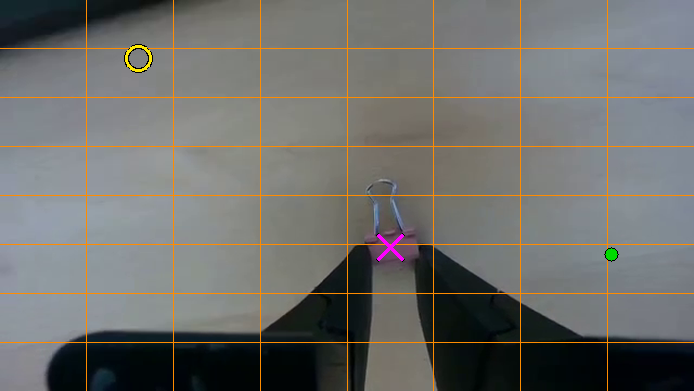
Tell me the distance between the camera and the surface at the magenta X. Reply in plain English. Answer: The camera is 10.5 centimeters from the surface at the magenta X.
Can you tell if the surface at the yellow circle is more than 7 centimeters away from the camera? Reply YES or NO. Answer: YES
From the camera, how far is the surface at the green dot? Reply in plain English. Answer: Roughly 10.2 centimeters from the viewpoint.
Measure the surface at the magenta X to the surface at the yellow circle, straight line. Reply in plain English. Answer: Somewhere around 9.3 centimeters.
